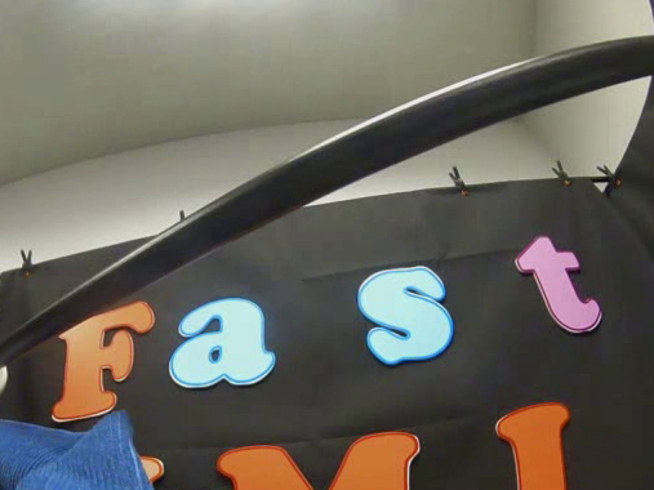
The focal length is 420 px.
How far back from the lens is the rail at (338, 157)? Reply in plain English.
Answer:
13.7 centimeters.
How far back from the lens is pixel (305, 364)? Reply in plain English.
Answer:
83.6 centimeters.
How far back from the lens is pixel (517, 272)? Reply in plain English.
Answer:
98.4 centimeters.
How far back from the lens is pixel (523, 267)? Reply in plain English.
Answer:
99.5 centimeters.
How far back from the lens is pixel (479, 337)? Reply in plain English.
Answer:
85.6 centimeters.
